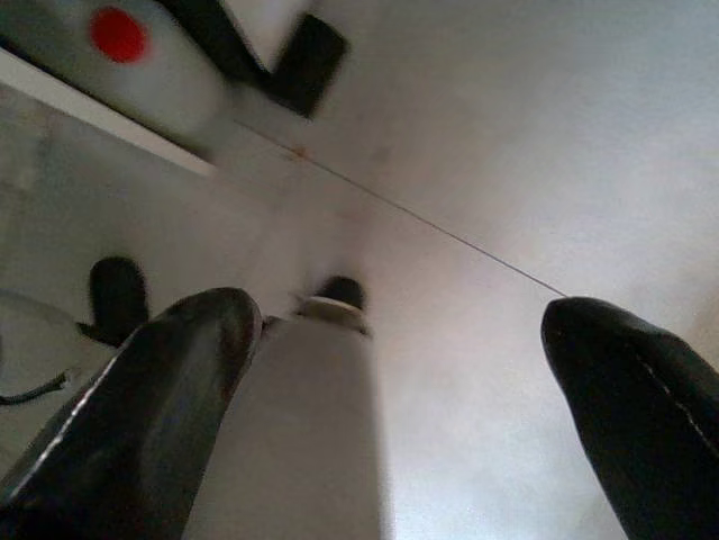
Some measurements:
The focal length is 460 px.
Prompt: Give the depth of the point at (276, 144) relative to the camera.
(A) 0.613 meters
(B) 0.317 meters
Response: A

Prompt: Can you tell how far the point at (129, 282) is from the camera?
(A) 0.441 meters
(B) 0.629 meters
Response: B

Prompt: How far away does the point at (651, 392) sit from the point where this was shot?
(A) 0.109 meters
(B) 0.067 meters
Response: B

Prompt: Between the point at (494, 251) and the point at (276, 144), how far is it?
(A) 0.640 meters
(B) 0.330 meters
Response: B

Prompt: Distance of the point at (336, 19) from the lens?
(A) 0.374 meters
(B) 0.926 meters
(C) 0.589 meters
Response: C

Prompt: Estimate the distance between the camera and the point at (494, 251).
(A) 0.618 meters
(B) 0.295 meters
Response: A

Prompt: Please tell me the depth of the point at (452, 214) as seen from the camera.
(A) 0.071 meters
(B) 0.616 meters
(C) 0.300 meters
(D) 0.146 meters
Response: B

Prompt: what is distance of the point at (257, 131) to the camera
(A) 0.287 meters
(B) 0.135 meters
(C) 0.610 meters
Response: C

